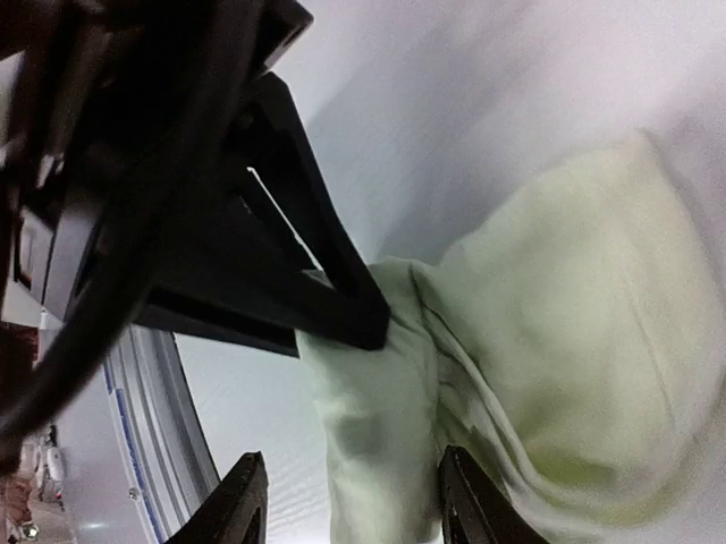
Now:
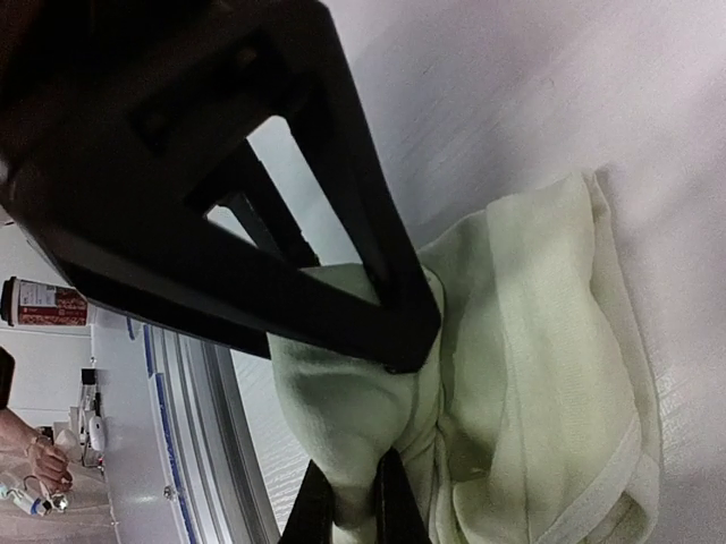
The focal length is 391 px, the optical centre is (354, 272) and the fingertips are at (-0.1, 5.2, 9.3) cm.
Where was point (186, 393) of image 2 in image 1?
[145, 402]
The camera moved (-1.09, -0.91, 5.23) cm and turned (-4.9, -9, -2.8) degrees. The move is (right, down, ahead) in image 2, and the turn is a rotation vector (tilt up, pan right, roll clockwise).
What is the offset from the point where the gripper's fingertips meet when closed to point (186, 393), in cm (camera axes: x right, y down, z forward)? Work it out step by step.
In image 1: (145, 402)
Lens distortion: too large to triangulate
Depth ≈ 20.3 cm
Right of the camera ≈ -9.7 cm
Down from the camera ≈ 7.0 cm
From the fingertips = (right, down, depth) - fingertips = (-9.7, 7.0, 20.3) - (-0.1, 5.2, 9.3) = (-9.6, 1.8, 11.0) cm
Between the fingers? no
